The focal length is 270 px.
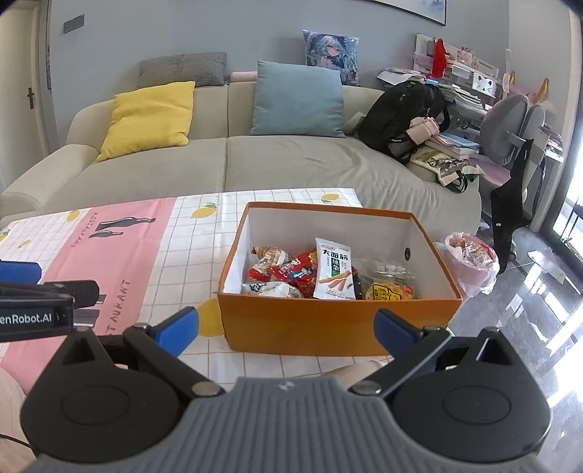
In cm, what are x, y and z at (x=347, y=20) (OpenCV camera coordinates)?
(35.6, -133.7, 118.7)

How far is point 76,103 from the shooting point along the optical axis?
1154 mm

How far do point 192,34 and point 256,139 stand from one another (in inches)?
32.42

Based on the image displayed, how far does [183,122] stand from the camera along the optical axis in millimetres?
1083

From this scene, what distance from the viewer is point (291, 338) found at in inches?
12.74

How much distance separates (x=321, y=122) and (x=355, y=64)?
53.7cm

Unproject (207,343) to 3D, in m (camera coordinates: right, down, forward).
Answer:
(-0.115, 0.141, 0.361)

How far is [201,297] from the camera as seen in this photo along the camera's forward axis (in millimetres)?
432

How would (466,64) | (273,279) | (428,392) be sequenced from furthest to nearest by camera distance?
(466,64) > (273,279) > (428,392)

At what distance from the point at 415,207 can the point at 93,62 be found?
192.1 centimetres

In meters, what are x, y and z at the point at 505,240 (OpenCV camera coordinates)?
(1.076, -0.023, 1.037)

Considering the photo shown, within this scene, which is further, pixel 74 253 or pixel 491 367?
pixel 74 253

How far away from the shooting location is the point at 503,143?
0.91m

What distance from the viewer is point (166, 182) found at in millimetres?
798

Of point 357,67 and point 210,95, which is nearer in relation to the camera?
point 210,95

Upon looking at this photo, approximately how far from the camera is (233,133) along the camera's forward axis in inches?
51.10

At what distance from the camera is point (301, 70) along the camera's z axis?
3.841ft

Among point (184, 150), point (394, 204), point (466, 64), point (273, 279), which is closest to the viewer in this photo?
point (273, 279)

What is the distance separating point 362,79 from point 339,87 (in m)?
0.36

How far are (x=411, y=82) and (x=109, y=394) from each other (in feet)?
4.53

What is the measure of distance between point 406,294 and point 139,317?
0.43 m

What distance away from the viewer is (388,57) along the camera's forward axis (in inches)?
52.72
